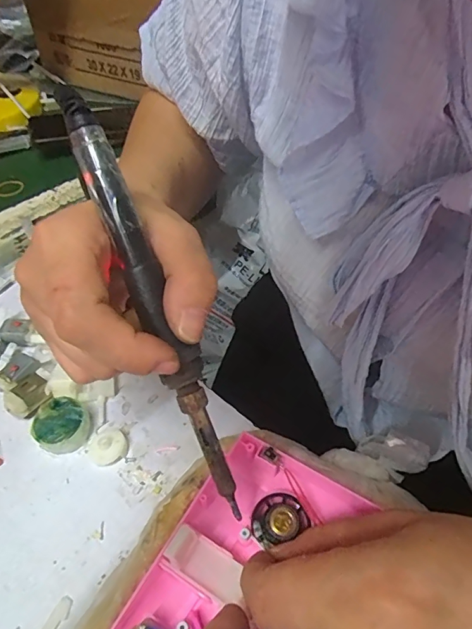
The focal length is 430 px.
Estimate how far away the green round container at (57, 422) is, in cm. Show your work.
Endpoints: (30, 426), (92, 426)
Real span ~ 3.9 cm
Span in the image = 92 - 30 = 62 px
Depth = focal length * real span / span in the image = 430 * 3.9 / 62 = 27.0 cm
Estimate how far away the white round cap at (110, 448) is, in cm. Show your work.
Endpoints: (87, 445), (129, 445)
Real span ~ 2.6 cm
Span in the image = 129 - 87 = 42 px
Depth = focal length * real span / span in the image = 430 * 2.6 / 42 = 26.6 cm
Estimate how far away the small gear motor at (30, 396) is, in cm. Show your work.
Endpoints: (6, 409), (47, 382)
Real span ~ 3.3 cm
Span in the image = sqrt((47 - 6)**2 + (409 - 382)**2) = 49 px
Depth = focal length * real span / span in the image = 430 * 3.3 / 49 = 29.0 cm
